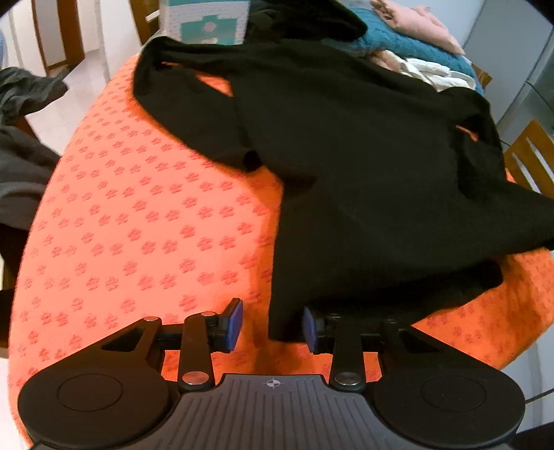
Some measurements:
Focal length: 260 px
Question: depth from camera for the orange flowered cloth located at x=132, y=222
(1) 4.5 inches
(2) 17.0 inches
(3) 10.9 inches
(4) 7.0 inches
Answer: 4

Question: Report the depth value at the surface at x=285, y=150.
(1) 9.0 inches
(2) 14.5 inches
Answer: 1

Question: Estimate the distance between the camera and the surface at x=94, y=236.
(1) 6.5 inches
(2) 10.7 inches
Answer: 1

